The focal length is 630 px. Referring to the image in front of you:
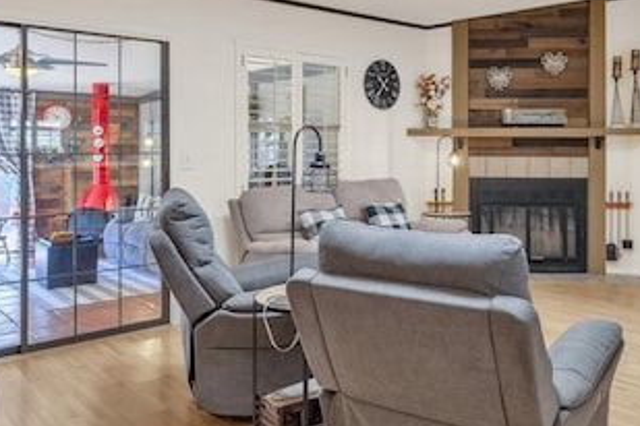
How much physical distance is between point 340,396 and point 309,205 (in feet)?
11.1

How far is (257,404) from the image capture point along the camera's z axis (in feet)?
9.08

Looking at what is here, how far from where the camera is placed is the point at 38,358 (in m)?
4.24

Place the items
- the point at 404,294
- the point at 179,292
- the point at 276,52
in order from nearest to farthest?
the point at 404,294 → the point at 179,292 → the point at 276,52

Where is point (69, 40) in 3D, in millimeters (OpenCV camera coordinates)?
(-1701, -1194, 4354)

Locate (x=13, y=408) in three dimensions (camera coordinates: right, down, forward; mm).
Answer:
(-1527, 964, 3442)

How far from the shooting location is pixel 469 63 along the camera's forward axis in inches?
250

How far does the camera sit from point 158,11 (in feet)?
15.4

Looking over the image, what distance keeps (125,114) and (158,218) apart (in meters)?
1.87

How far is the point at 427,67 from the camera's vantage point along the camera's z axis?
6701 millimetres

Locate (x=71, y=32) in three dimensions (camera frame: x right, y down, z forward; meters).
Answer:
(-1.68, -1.24, 4.33)

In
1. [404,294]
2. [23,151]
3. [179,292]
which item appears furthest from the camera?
[23,151]

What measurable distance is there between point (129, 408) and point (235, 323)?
0.81m

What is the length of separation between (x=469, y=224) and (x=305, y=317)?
435 cm

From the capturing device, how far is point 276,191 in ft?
17.2

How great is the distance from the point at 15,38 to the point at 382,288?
3.43 metres

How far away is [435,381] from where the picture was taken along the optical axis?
1.83m

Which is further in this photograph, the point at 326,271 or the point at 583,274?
the point at 583,274

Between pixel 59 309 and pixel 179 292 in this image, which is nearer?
pixel 179 292

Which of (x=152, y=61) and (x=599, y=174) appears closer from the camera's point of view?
(x=152, y=61)

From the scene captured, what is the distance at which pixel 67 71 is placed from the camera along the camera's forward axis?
4.35 metres

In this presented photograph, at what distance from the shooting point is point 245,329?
307 centimetres

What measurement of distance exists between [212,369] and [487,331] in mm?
1836
